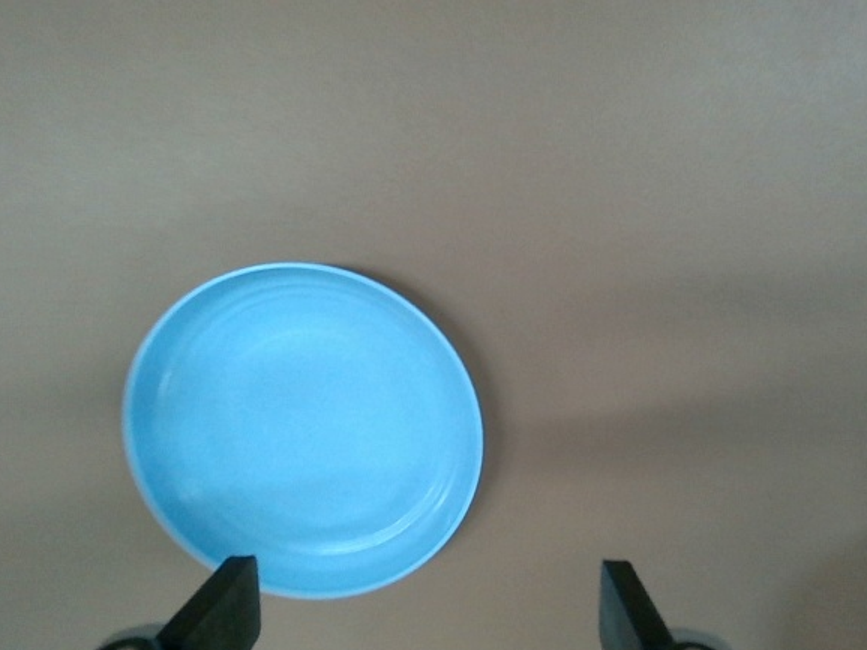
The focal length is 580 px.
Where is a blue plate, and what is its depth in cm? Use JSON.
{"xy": [305, 424], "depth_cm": 34.6}
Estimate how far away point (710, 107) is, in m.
0.307
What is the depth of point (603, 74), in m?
0.303
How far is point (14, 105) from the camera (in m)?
0.307
